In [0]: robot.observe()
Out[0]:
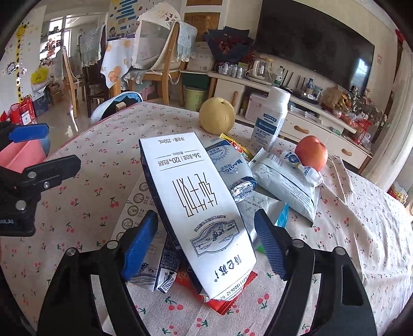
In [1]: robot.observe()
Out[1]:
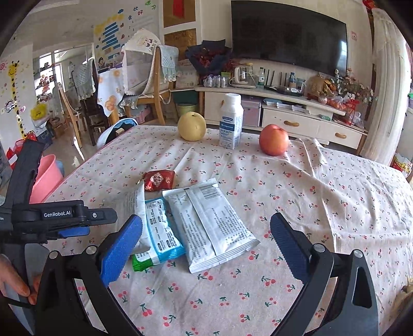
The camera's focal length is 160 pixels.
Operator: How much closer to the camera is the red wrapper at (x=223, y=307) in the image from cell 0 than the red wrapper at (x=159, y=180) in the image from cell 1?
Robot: 17.4 cm
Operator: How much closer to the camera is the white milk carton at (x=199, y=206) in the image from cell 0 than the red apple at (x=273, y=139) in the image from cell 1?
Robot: 23.4 cm
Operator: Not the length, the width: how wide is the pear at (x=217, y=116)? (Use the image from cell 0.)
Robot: roughly 7.8 cm
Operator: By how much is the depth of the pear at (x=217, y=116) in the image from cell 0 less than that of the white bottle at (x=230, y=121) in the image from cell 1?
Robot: 5.0 cm
